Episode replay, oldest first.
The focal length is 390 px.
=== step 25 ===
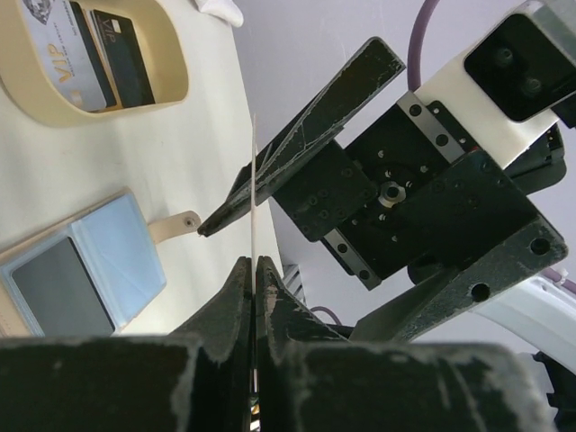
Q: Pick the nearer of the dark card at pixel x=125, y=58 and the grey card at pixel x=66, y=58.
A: Pretty sure it's the grey card.
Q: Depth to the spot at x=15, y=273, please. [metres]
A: The spot at x=15, y=273 sits about 0.229 m away.
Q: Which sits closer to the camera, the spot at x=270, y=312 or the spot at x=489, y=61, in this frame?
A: The spot at x=270, y=312 is closer.
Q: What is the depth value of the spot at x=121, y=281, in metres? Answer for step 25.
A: Estimated at 0.313 m.
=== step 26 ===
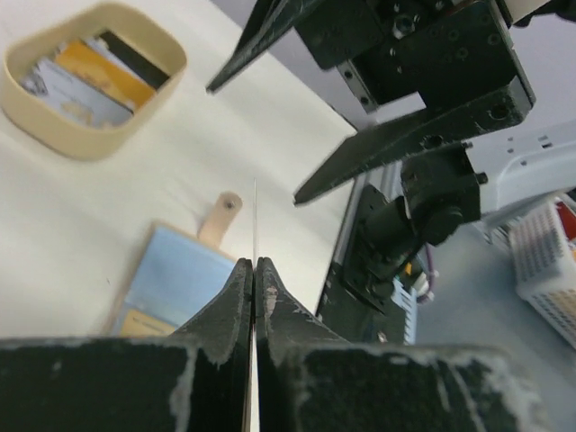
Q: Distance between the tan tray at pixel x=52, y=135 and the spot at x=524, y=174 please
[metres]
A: It comes to 0.413 m.
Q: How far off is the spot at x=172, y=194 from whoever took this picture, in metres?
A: Close to 0.351 m.
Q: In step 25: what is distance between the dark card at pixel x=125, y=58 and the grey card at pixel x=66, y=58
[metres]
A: Just about 0.083 m.
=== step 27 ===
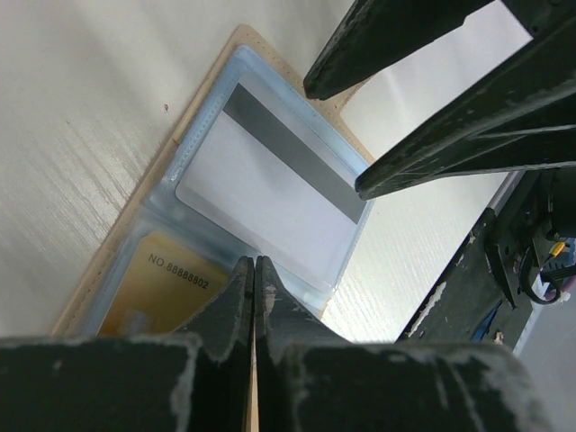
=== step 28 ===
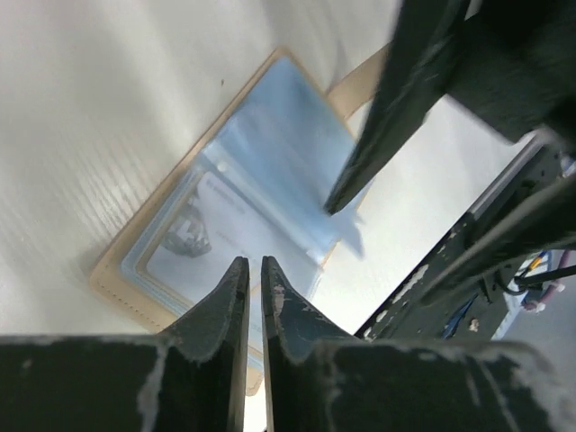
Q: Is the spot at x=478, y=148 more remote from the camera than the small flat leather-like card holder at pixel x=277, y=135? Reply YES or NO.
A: YES
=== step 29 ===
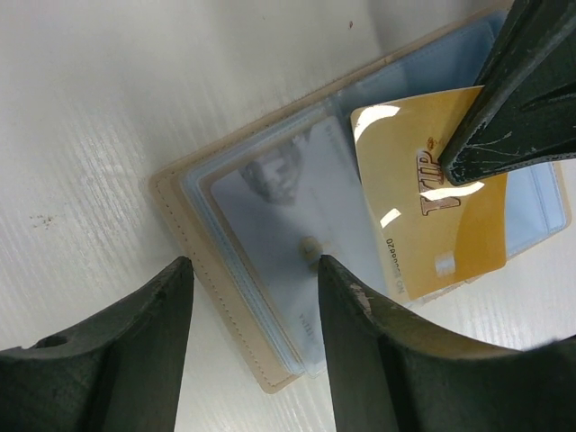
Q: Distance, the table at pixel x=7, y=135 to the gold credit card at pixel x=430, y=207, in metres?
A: Approximately 0.156 m.
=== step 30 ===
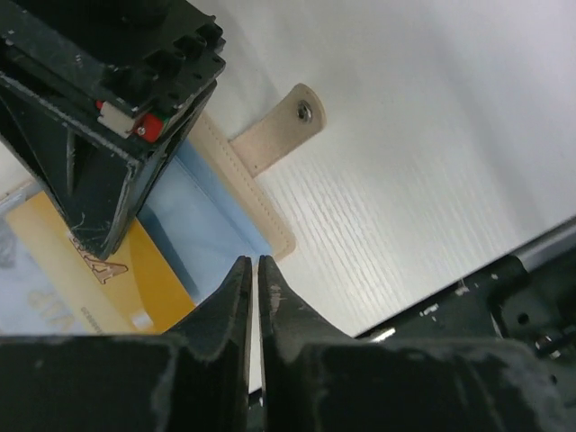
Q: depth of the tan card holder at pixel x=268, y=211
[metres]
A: About 0.194 m from the camera.
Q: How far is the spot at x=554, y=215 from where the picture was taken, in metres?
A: It's 0.217 m away.
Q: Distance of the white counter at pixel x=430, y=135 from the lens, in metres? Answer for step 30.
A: Close to 0.202 m.
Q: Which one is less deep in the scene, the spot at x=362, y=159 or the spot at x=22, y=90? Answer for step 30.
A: It looks like the spot at x=22, y=90 is nearer.
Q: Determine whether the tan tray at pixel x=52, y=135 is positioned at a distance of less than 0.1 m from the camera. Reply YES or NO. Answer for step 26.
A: NO
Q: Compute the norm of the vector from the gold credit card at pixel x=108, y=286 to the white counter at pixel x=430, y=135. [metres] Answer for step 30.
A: It's about 0.175 m.
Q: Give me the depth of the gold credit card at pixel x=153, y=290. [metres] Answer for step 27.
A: Maybe 0.124 m.
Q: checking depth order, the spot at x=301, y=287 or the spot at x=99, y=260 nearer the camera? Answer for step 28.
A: The spot at x=99, y=260.
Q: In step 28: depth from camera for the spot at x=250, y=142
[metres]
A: The depth is 0.194 m.
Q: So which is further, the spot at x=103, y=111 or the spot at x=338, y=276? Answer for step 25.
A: The spot at x=338, y=276 is the farther one.
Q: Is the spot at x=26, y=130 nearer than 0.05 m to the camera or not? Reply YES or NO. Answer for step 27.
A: NO
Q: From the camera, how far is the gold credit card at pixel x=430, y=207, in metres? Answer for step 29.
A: The camera is 0.153 m from the gold credit card at pixel x=430, y=207.
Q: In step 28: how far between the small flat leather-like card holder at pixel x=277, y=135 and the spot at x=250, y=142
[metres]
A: That's roughly 0.017 m.
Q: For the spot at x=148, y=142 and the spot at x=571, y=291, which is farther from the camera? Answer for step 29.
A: The spot at x=571, y=291 is farther.
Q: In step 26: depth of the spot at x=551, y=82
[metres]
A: Its depth is about 0.628 m.
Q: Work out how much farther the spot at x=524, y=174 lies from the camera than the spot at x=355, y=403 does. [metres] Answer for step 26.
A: Just about 0.350 m.
